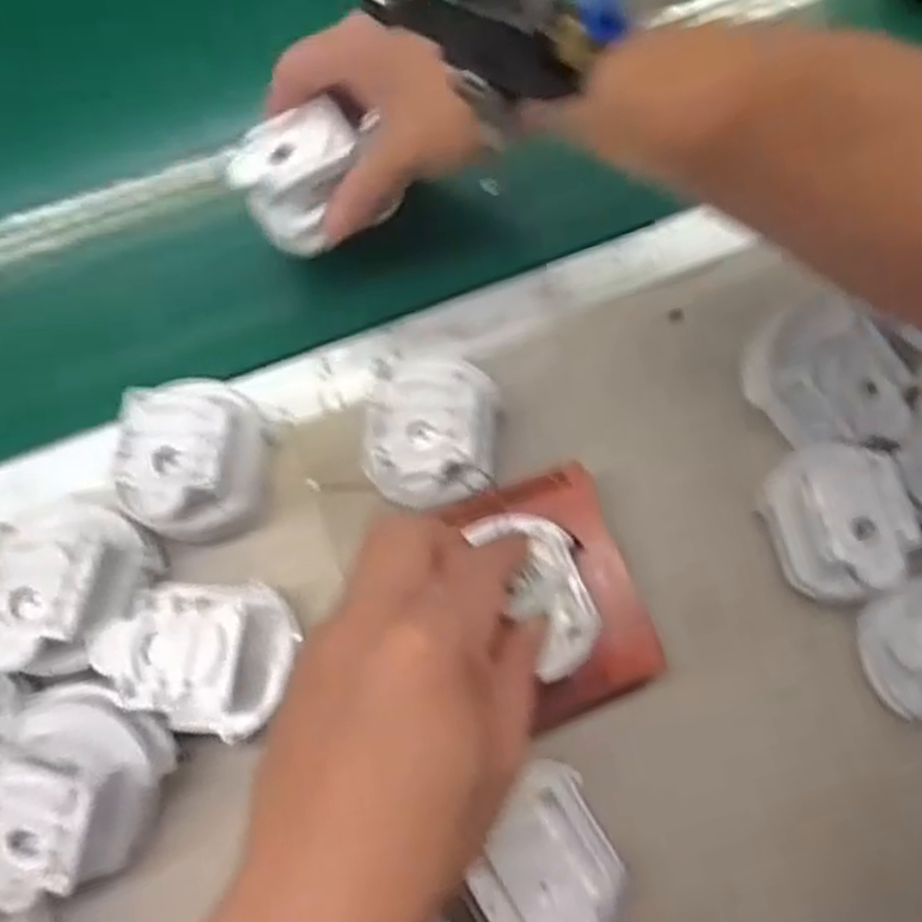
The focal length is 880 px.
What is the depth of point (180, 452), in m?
0.372
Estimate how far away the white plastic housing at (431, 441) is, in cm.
40.8
